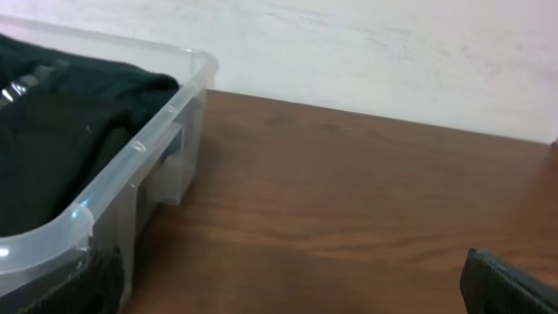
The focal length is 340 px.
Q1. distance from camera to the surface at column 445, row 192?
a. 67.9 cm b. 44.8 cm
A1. b. 44.8 cm

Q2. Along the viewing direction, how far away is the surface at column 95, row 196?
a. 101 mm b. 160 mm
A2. b. 160 mm

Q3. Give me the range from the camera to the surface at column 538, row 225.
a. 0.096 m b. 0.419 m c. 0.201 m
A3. b. 0.419 m

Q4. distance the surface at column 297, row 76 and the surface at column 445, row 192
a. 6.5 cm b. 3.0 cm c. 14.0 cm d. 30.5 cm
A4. d. 30.5 cm

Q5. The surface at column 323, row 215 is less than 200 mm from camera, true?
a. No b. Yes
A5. a. No

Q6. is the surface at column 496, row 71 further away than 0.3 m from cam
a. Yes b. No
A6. a. Yes

